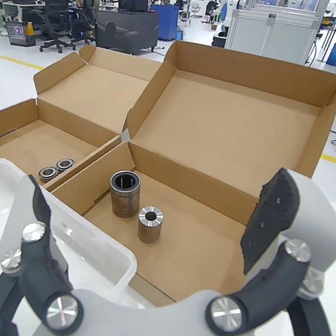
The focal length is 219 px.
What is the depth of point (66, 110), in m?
0.55
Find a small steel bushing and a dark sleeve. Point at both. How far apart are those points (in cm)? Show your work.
Small steel bushing: pixel (150, 224), depth ≈ 32.8 cm
Dark sleeve: pixel (126, 195), depth ≈ 35.6 cm
Difference in the image plane ≈ 5.6 cm
Depth difference = 35.6 − 32.8 = 2.8 cm
Total distance = √(difference in the image plane² + depth difference²) = √(5.6² + 2.8²) = 6.3 cm
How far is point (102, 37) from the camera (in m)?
3.15
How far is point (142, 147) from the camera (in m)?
0.44
